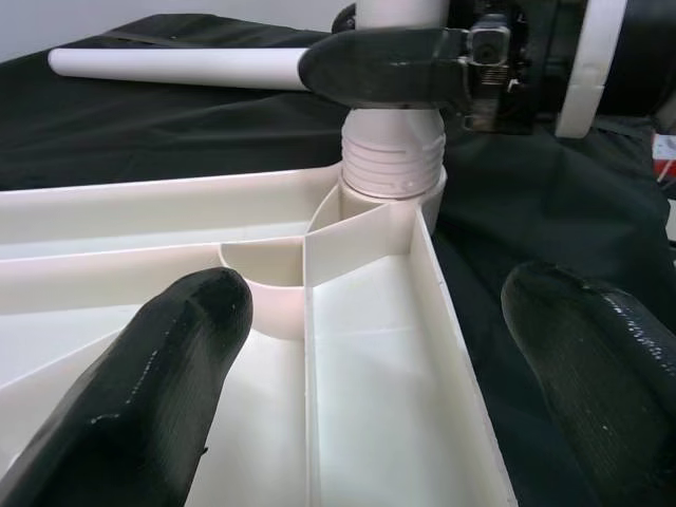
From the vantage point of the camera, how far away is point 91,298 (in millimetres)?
200

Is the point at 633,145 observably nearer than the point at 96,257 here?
No

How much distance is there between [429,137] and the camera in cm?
19.7

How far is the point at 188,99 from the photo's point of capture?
0.438 metres

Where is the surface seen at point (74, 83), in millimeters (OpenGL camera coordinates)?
(-302, 189, -484)

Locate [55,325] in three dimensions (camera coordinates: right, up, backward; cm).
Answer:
(-13.0, -3.4, -19.5)

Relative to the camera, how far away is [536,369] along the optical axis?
0.089 meters

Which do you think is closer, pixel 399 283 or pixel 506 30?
pixel 506 30

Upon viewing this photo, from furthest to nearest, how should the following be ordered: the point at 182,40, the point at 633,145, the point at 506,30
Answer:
the point at 182,40 > the point at 633,145 > the point at 506,30

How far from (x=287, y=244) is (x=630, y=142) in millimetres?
306

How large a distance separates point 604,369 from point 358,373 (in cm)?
11.2

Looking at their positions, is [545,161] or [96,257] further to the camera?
[545,161]

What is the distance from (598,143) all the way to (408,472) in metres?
0.312

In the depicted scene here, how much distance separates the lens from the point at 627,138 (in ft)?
1.134

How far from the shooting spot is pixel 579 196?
288 millimetres

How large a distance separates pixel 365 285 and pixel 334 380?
0.052 m

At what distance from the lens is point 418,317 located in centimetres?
18.7

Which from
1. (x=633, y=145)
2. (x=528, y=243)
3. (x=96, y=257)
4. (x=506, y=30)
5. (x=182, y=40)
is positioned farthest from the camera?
(x=182, y=40)

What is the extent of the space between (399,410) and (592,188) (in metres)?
0.228

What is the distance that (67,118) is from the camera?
0.417 m

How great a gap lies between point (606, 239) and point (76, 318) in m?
0.290

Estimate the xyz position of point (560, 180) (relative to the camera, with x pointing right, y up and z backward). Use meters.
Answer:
(0.154, 0.050, -0.302)

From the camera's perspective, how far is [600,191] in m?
0.292
